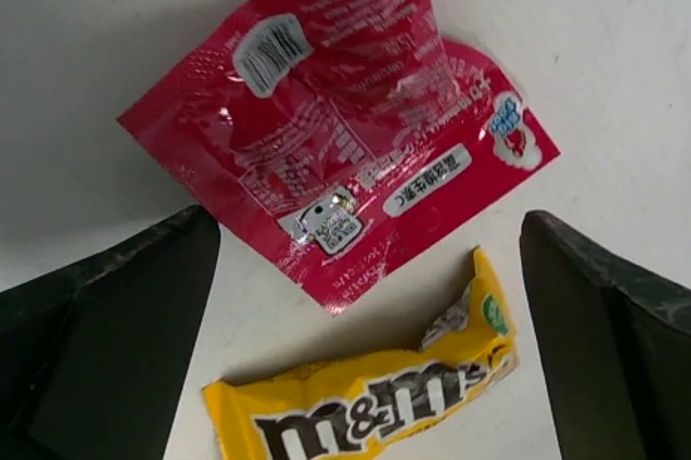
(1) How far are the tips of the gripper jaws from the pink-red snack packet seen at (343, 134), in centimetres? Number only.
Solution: 2
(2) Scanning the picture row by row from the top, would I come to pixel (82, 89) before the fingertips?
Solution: yes
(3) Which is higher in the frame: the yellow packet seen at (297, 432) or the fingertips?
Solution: the fingertips
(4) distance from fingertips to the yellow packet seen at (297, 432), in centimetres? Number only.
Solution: 9
